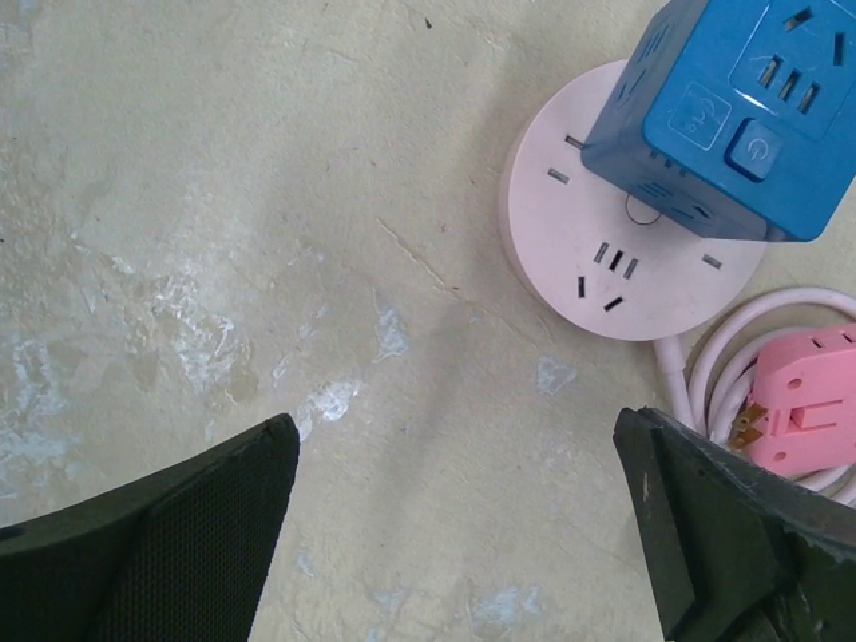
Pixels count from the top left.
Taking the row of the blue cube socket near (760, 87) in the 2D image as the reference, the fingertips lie below it.
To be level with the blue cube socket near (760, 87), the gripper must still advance 6.0 centimeters.
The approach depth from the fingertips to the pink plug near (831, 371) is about 5.2 centimeters.
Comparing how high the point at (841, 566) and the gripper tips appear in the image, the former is lower.
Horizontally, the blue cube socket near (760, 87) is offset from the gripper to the right.
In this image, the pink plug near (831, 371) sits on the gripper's right.
